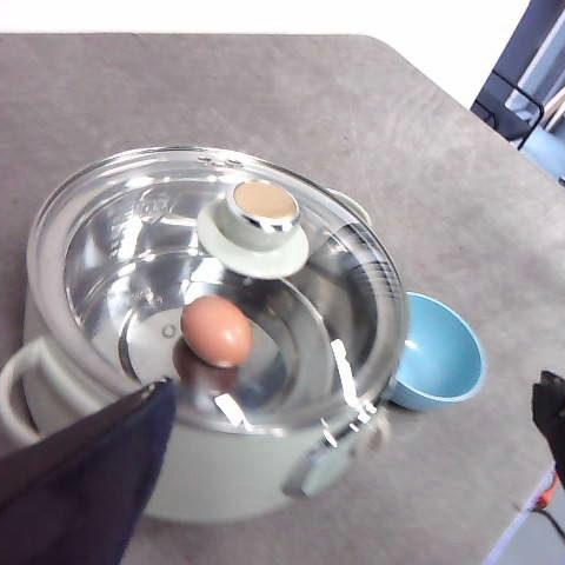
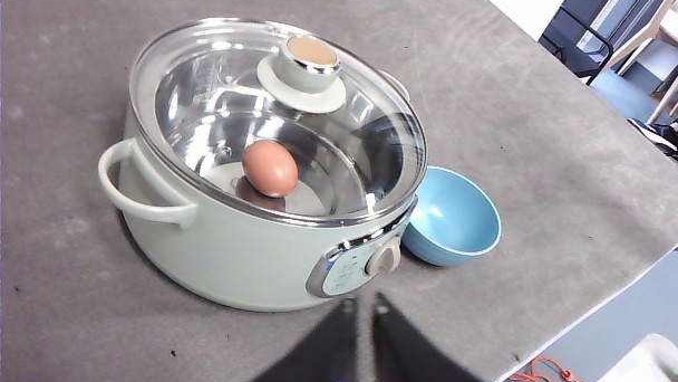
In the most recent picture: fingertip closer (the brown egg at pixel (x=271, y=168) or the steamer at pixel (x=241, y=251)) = the steamer
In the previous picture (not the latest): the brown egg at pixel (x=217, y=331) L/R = left
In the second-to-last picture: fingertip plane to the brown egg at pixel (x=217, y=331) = 223mm
